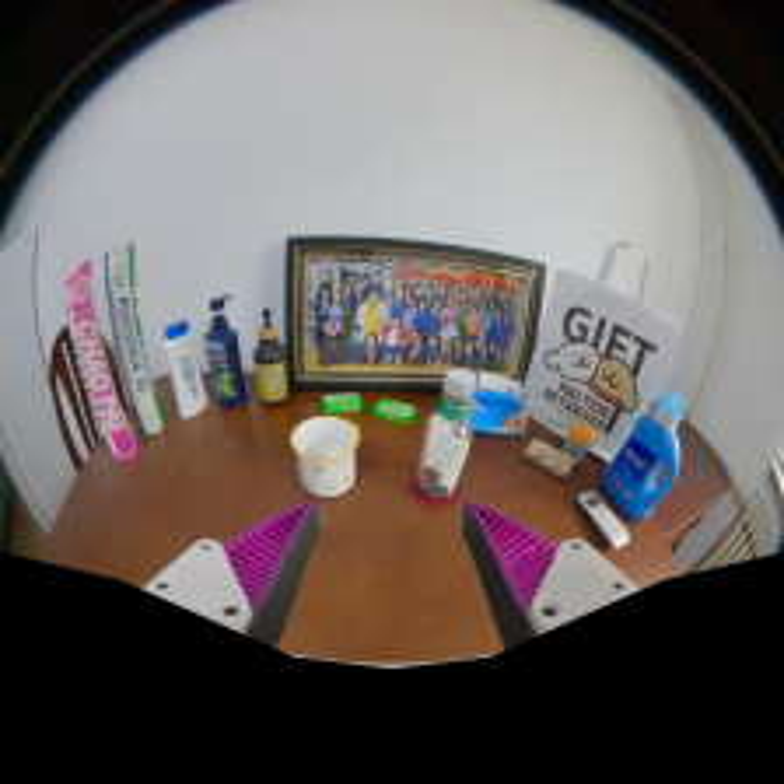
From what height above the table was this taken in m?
Roughly 0.374 meters.
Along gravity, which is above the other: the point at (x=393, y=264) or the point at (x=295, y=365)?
The point at (x=393, y=264).
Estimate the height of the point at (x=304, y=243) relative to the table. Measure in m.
Roughly 0.329 meters.
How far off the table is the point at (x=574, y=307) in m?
Roughly 0.281 meters.
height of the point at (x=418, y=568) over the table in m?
Roughly 0.000 meters.
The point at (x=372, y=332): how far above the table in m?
Roughly 0.137 meters.
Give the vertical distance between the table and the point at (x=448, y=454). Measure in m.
Roughly 0.108 meters.
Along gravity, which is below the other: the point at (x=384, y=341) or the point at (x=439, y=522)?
The point at (x=439, y=522).
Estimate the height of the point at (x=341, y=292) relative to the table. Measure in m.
Roughly 0.221 meters.
